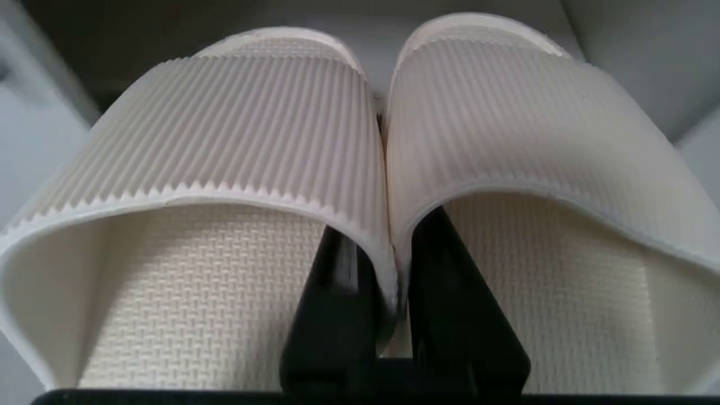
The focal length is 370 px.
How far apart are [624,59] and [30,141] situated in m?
0.33

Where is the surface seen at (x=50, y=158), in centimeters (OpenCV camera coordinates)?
(-17.3, -2.4, 20.5)

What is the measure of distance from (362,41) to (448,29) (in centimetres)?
9.7

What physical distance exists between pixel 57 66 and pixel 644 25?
29.2cm

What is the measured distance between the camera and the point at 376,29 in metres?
0.26

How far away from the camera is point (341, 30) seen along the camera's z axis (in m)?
0.26

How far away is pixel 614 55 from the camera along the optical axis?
222 mm

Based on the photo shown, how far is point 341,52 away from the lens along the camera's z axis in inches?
6.66

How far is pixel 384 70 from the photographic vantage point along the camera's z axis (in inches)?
9.71

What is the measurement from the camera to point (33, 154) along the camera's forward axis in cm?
20.2

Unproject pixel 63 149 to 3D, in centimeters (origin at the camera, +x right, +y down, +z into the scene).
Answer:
(-16.0, -2.8, 19.8)

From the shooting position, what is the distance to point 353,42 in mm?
251

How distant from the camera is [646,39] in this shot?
0.20 m

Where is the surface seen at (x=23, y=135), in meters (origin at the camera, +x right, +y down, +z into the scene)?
(-0.173, -0.034, 0.189)

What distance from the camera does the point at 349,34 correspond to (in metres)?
0.25
